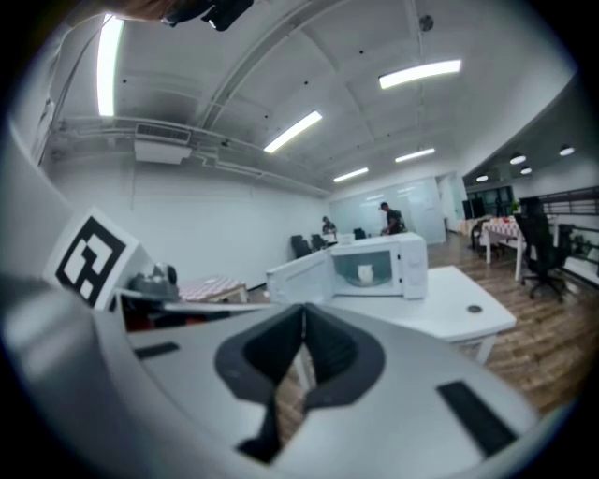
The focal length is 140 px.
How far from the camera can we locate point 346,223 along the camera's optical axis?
582.7cm

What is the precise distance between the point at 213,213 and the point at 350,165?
5171 mm

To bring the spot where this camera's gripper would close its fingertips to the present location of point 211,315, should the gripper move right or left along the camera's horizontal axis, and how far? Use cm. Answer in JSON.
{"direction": "left", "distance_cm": 5.3}

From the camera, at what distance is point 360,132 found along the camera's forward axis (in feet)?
11.187

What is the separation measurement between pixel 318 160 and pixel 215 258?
4.601 metres

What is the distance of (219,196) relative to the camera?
2.867 metres

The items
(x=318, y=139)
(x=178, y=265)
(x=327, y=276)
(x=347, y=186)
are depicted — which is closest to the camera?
(x=327, y=276)

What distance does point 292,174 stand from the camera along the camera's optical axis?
437.5cm

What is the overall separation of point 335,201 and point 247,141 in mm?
4285

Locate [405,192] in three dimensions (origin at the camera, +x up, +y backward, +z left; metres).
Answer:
(1.556, -4.344, -3.690)

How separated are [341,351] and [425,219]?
18.850 feet

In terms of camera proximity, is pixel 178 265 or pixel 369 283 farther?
pixel 178 265

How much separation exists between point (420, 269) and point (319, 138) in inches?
169.58

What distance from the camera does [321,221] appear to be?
227.36 inches

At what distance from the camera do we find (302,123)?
6.185 feet

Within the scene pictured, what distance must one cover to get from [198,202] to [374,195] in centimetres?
565.2

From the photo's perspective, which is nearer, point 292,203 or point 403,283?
point 403,283

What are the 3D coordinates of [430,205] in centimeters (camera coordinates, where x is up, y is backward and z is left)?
(102.5, -383.3, -433.6)

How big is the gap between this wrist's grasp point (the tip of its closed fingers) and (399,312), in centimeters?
54.0

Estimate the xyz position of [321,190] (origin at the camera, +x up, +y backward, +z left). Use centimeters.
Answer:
(177.7, -541.4, -70.1)

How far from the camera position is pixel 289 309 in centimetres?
9.4

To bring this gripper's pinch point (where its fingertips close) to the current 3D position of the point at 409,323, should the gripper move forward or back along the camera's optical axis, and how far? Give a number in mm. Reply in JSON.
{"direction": "forward", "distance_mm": 249}

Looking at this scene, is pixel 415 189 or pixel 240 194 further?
pixel 415 189

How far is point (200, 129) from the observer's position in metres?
1.671

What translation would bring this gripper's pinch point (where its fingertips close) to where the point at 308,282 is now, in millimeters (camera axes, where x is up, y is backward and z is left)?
(-134, -436, -25)

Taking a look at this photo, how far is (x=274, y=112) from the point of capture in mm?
2374

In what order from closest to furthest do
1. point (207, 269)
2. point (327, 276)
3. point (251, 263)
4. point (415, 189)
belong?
point (327, 276), point (207, 269), point (251, 263), point (415, 189)
